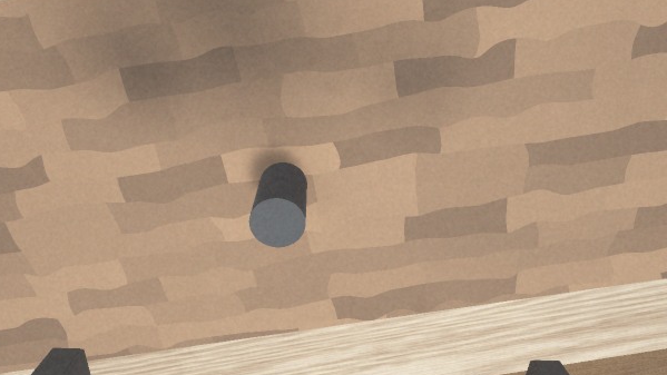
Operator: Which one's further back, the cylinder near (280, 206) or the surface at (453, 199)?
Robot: The surface at (453, 199).
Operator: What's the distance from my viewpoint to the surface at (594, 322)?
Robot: 31.2 cm.
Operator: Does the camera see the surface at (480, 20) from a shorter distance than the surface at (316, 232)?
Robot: Yes.
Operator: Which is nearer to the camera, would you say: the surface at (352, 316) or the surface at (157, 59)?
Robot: The surface at (157, 59).
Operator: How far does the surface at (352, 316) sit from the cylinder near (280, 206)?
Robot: 12.6 cm.
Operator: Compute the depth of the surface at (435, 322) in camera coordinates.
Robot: 30.6 cm.
